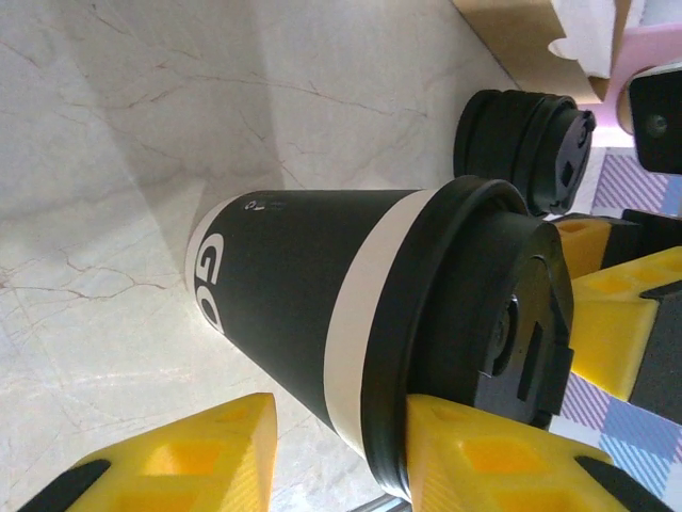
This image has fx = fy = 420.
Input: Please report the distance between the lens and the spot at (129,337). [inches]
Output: Its depth is about 6 inches.
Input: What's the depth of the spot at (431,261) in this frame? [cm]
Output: Depth: 9 centimetres.
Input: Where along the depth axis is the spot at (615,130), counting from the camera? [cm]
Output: Depth: 37 centimetres.
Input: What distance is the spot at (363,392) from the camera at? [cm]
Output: I'd estimate 9 centimetres.
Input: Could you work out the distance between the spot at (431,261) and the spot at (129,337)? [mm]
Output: I'd say 126 millimetres.
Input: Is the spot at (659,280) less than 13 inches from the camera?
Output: Yes
